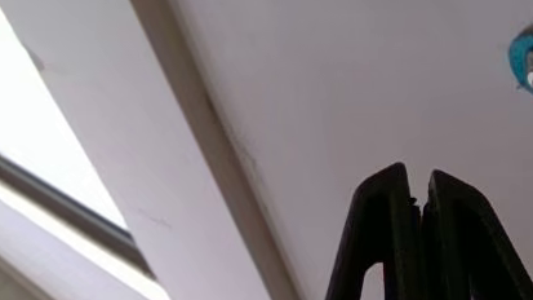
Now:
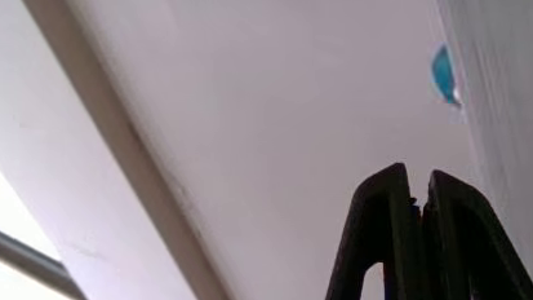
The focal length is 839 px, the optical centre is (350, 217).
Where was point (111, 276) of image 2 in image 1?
[174, 244]
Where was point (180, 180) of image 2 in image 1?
[250, 153]
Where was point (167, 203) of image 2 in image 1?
[235, 176]
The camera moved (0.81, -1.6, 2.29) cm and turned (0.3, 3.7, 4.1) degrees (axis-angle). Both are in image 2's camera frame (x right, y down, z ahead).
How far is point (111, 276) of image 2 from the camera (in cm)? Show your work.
In image 1: (174, 244)
Lens distortion: small
With the camera's turn undone = (174, 244) rotated by (-0.3, -3.7, -4.1) degrees = (119, 264)
Shift in y = 264 − 276 = -12 px
Pixels from centre = 264 − 217 = 47 px
Depth = (focal length × move down − pixels from centre × move ahead) ÷ shift = (839 × (-1.6) − 47 × 2.29) ÷ (-12) = (-1342.4 − 107.63) ÷ (-12) = -1450.03 ÷ (-12) = 120.8 cm
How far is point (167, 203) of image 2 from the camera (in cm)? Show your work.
In image 1: (235, 176)
Lens distortion: small
With the camera's turn undone = (235, 176) rotated by (-0.3, -3.7, -4.1) degrees = (177, 190)
Shift in y = 190 − 203 = -13 px
Pixels from centre = 190 − 217 = -27 px
Depth = (focal length × move down − pixels from centre × move ahead) ÷ shift = (839 × (-1.6) − (-27) × 2.29) ÷ (-13) = (-1342.4 − (-61.83)) ÷ (-13) = -1280.57 ÷ (-13) = 98.5 cm
